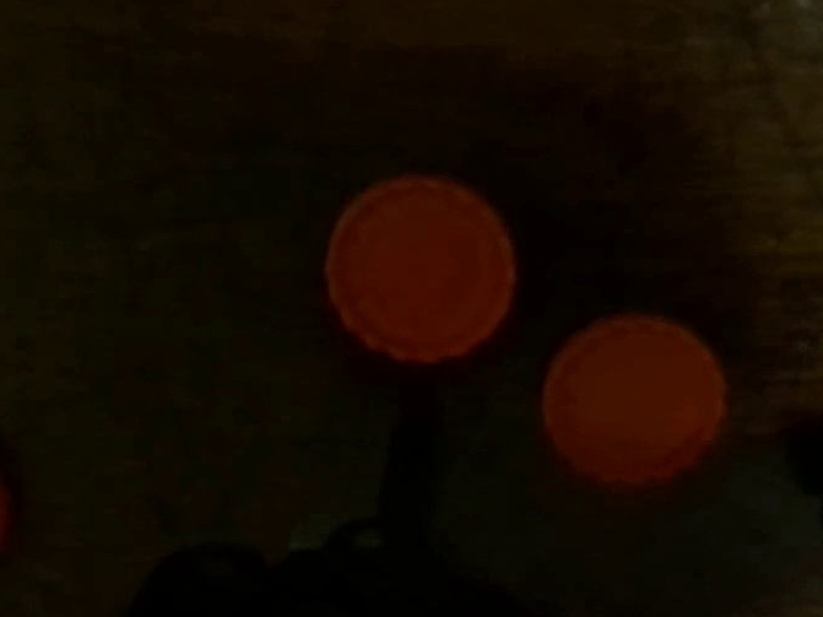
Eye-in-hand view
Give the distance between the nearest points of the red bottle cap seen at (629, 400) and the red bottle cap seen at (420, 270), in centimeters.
1.2

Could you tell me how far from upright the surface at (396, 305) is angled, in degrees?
86

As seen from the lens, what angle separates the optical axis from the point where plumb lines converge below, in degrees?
22

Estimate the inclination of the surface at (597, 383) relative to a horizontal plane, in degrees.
8

